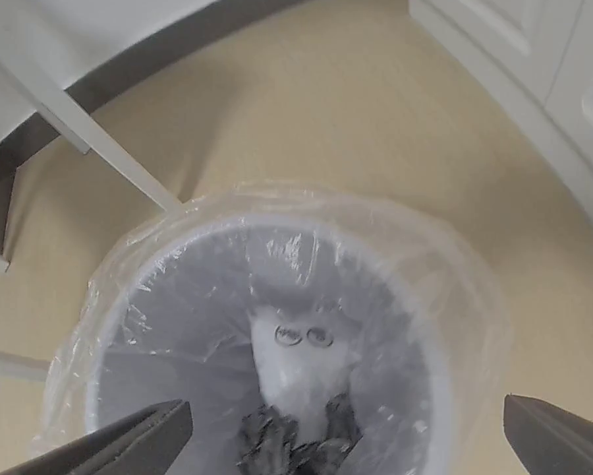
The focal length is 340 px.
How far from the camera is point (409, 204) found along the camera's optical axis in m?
0.449

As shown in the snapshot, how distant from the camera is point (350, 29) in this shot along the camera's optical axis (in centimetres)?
63.1

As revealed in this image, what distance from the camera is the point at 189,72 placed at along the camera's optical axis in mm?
718

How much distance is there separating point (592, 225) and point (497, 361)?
234 millimetres

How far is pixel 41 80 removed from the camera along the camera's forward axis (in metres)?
0.299

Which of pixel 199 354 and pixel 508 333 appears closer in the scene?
pixel 199 354

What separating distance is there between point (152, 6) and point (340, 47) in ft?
1.377

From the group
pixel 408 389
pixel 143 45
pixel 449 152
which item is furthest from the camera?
pixel 143 45

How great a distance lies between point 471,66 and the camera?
497mm

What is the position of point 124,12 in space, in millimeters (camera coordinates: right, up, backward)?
(-380, 475, -620)

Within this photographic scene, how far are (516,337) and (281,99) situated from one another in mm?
531

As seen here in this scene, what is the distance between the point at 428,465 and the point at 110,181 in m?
0.709

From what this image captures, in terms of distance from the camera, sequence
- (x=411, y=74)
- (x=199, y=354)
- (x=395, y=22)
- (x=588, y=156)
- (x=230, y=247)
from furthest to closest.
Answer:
(x=395, y=22) → (x=411, y=74) → (x=588, y=156) → (x=199, y=354) → (x=230, y=247)

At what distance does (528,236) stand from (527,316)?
0.106m

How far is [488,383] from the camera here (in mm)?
334

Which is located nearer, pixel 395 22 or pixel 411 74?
pixel 411 74

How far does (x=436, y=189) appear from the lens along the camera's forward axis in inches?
17.61

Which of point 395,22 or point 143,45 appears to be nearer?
point 395,22

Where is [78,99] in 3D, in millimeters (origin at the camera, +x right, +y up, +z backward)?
(-539, 330, -736)

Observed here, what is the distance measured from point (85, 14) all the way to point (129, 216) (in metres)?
0.451

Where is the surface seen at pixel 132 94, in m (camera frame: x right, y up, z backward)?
(-0.400, 0.336, -0.753)

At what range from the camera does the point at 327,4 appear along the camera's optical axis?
691 millimetres

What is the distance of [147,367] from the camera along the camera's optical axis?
0.235m
